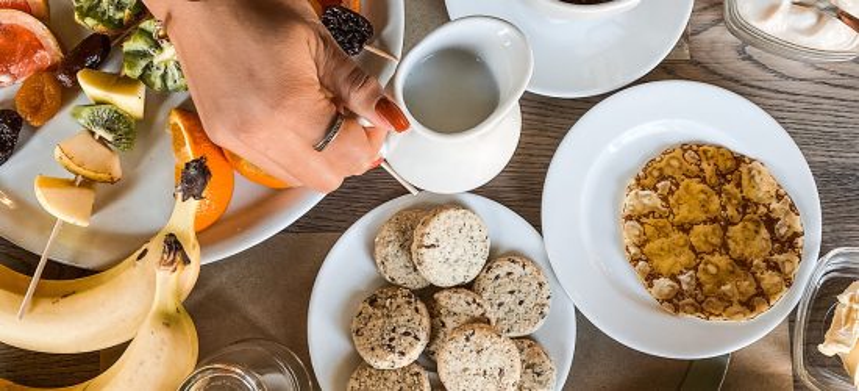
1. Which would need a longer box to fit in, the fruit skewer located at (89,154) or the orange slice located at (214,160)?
The fruit skewer is larger.
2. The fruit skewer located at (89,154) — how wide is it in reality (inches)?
It measures about 1.9 inches.
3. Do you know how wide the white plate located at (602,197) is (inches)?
That'd be about 8.0 inches.
